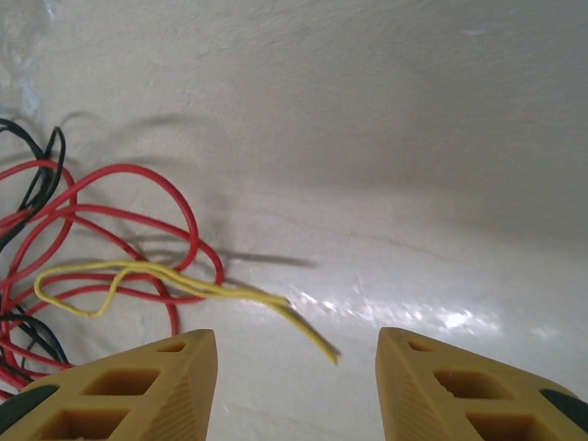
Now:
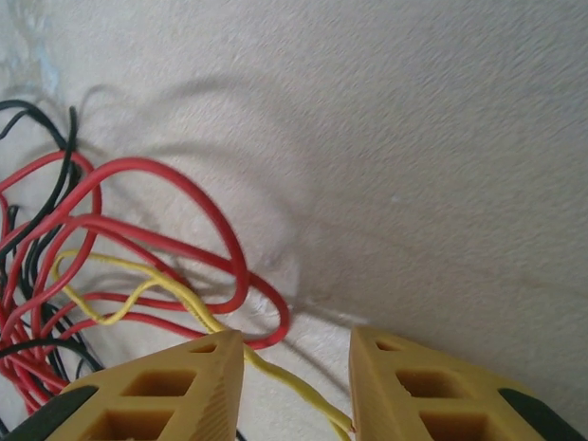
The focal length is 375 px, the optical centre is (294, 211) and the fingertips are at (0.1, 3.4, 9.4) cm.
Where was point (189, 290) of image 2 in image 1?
[156, 264]
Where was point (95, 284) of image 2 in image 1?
[67, 267]
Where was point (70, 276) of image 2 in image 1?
[43, 261]
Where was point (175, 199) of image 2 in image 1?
[139, 197]
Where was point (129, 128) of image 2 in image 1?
[103, 145]
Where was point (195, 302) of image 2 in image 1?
[166, 269]
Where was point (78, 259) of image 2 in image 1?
[53, 246]
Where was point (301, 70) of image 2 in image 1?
[232, 115]
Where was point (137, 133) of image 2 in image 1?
[110, 148]
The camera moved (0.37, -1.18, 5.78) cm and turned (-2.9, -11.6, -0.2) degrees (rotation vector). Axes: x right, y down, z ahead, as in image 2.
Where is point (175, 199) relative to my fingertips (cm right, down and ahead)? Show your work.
Match in image 1: (139, 197)
Lens distortion: small
Corrected for the turn = (139, 197) rotated by (2.9, 11.6, 0.2) degrees = (222, 179)
Disparity in x = 222 − 175 = 47 px
Pixels from centre = 222 − 294 = -72 px
Depth = (focal length × move right − pixels from centre × move ahead) / disparity = (375 × 0.37 − (-72) × 5.78) / 47 = (138.75 − (-416.16)) / 47 = 554.91 / 47 = 11.8 cm
Right of the camera = (x − centre x) × depth / focal length = (175 − 294) × 11.8 / 375 = -3.7 cm
Down from the camera = (y − centre y) × depth / focal length = (199 − 211) × 11.8 / 375 = -0.4 cm
Offset = (right, down, depth) − fingertips = (-3.7, -0.4, 11.8) − (0.1, 3.4, 9.4) = (-3.8, -3.8, 2.4) cm
If I closed now, would that point be between the fingertips? no
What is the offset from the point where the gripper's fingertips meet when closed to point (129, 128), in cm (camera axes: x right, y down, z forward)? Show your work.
Match in image 1: (103, 145)
Lens distortion: small
Corrected for the turn = (103, 145) rotated by (2.9, 11.6, 0.2) degrees = (190, 131)
Disparity in x = 190 − 129 = 61 px
Pixels from centre = 190 − 294 = -104 px
Depth = (focal length × move right − pixels from centre × move ahead) / disparity = (375 × 0.37 − (-104) × 5.78) / 61 = (138.75 − (-601.12)) / 61 = 739.87 / 61 = 12.1 cm
Right of the camera = (x − centre x) × depth / focal length = (129 − 294) × 12.1 / 375 = -5.3 cm
Down from the camera = (y − centre y) × depth / focal length = (128 − 211) × 12.1 / 375 = -2.7 cm
Offset = (right, down, depth) − fingertips = (-5.3, -2.7, 12.1) − (0.1, 3.4, 9.4) = (-5.4, -6.1, 2.7) cm
If I closed now, would that point be between the fingertips? no
